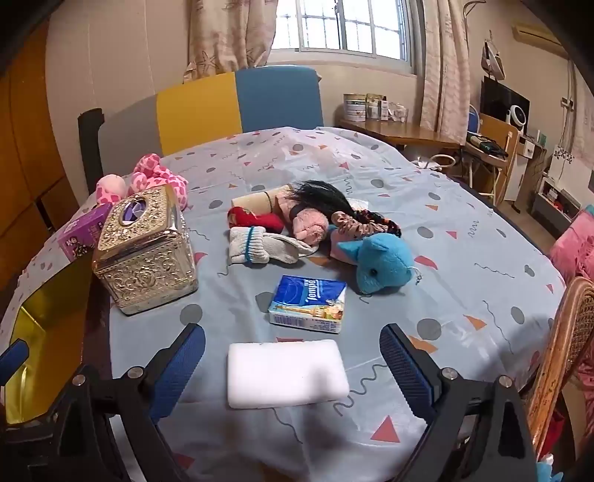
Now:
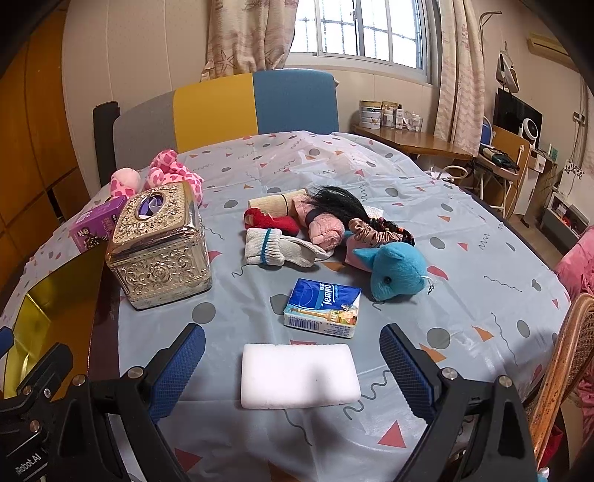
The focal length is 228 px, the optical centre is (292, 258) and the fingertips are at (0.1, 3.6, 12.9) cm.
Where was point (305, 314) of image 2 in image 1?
[289, 311]
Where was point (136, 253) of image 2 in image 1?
[121, 259]
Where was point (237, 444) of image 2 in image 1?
[228, 445]
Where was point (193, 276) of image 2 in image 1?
[179, 278]
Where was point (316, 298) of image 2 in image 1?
[300, 294]
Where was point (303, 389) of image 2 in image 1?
[291, 386]
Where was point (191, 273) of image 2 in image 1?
[176, 275]
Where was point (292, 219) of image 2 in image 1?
[276, 216]
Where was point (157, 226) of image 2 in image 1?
[140, 231]
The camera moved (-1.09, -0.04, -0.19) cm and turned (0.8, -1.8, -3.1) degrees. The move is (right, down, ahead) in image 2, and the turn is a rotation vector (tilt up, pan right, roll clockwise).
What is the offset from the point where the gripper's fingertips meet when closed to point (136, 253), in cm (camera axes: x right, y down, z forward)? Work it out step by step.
Match in image 1: (121, 259)
Lens distortion: too large to triangulate
Depth ≈ 20.2 cm
Right of the camera ≈ -16.6 cm
Down from the camera ≈ -0.6 cm
Offset = (right, down, depth) − fingertips = (-16.6, -0.6, 20.2) − (0.1, 3.6, 12.9) = (-16.7, -4.2, 7.3) cm
Between the fingers? no
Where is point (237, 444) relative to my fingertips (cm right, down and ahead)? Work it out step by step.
Match in image 1: (228, 445)
Lens distortion: too large to triangulate
Depth ≈ 13.8 cm
Right of the camera ≈ -4.5 cm
Down from the camera ≈ 15.4 cm
Offset = (right, down, depth) − fingertips = (-4.5, 15.4, 13.8) − (0.1, 3.6, 12.9) = (-4.6, 11.8, 0.9) cm
Between the fingers? no
